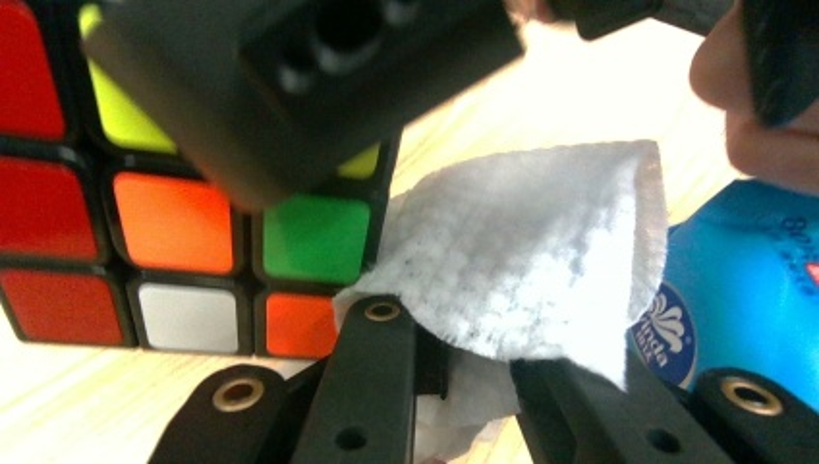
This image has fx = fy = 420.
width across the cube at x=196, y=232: 1.3 cm
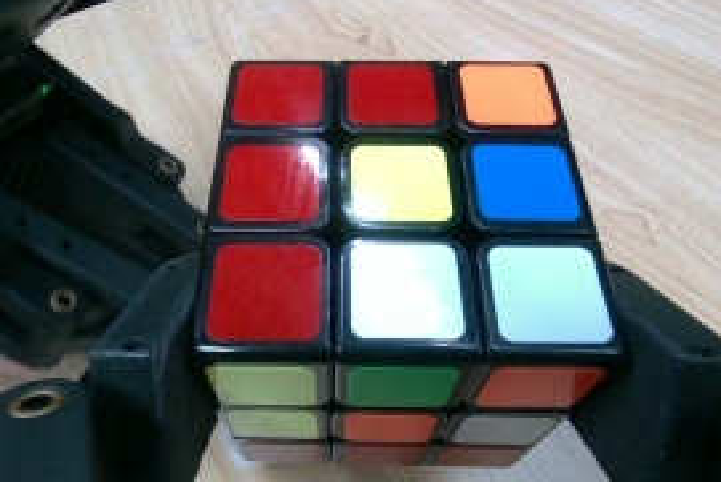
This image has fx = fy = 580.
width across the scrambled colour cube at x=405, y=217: 5.2 cm
